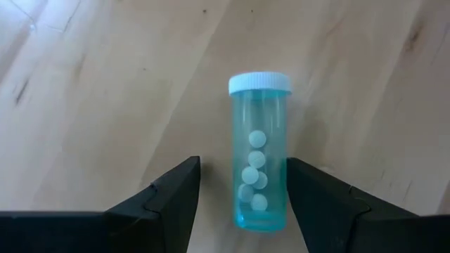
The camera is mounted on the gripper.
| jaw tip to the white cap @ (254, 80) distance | 4.2 cm |
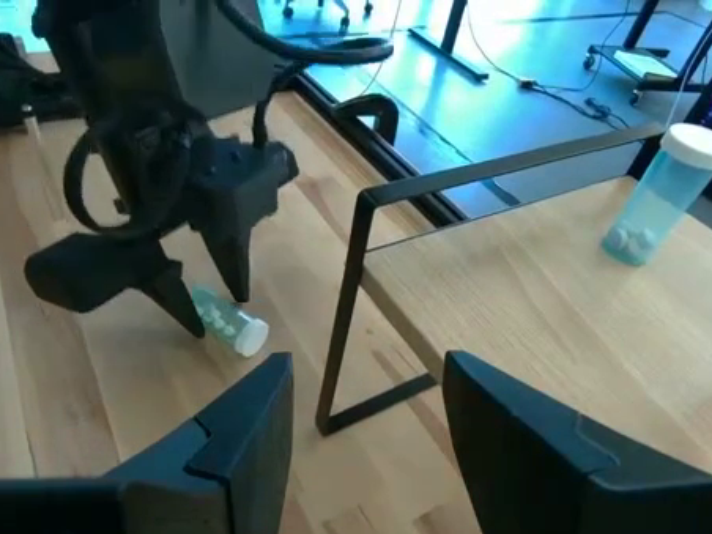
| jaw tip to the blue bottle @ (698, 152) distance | 18.2 cm |
